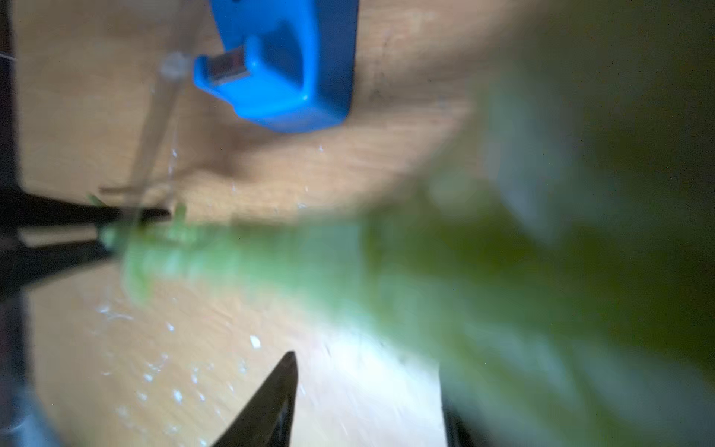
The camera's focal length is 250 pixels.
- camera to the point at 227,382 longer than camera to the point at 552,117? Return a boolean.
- true
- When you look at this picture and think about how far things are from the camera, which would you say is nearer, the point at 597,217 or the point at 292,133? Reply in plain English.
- The point at 597,217.
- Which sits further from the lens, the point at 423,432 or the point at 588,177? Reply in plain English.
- Probably the point at 423,432.
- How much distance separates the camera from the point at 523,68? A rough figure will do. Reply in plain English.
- The camera is 8 centimeters from the point at 523,68.
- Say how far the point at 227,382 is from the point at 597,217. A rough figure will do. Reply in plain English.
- Just about 21 centimeters.
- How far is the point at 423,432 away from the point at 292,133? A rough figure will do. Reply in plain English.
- About 14 centimeters, straight-line.
